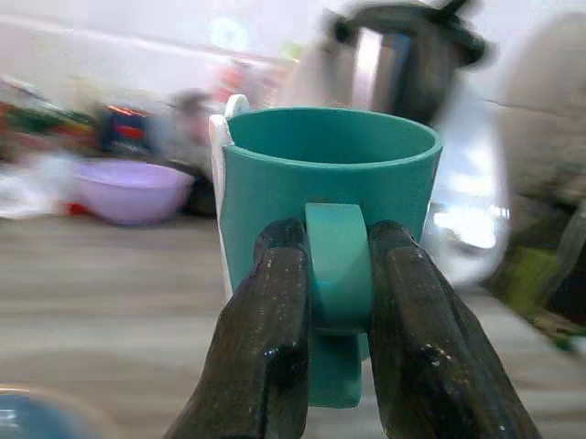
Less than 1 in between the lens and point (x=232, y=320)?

no

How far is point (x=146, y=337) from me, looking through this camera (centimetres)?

26.0 cm

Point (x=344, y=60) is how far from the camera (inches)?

17.2 in

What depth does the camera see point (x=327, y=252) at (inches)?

3.2 in

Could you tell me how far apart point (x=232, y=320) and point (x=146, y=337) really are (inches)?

9.0 in

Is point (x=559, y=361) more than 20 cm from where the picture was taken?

yes

